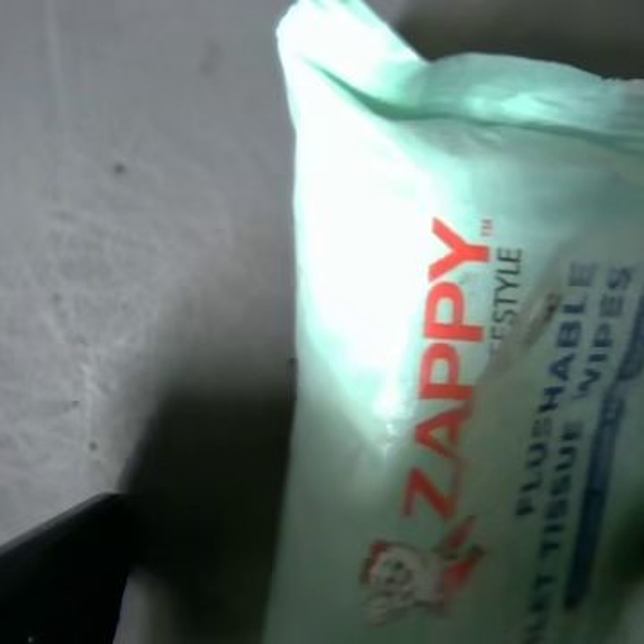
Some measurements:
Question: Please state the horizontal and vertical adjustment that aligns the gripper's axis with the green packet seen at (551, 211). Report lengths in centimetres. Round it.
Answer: 2 centimeters to the right; 5 centimeters up.

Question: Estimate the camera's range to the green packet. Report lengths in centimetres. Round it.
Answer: 7 centimeters.

